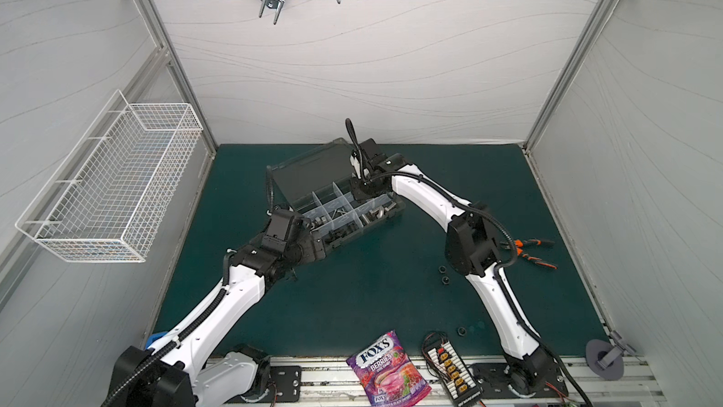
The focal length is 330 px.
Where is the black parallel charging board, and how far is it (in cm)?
(438, 353), 77.8 cm
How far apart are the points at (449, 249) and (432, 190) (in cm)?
12.5
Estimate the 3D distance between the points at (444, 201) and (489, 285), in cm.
18.3
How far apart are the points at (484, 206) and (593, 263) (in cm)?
57.3
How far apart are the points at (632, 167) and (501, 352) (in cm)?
55.5
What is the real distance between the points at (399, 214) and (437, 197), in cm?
37.3
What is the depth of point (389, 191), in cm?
75.7
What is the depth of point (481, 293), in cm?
66.2
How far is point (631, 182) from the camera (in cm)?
82.1
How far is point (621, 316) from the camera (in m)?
0.863
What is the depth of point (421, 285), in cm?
90.2
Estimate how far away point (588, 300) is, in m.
0.889
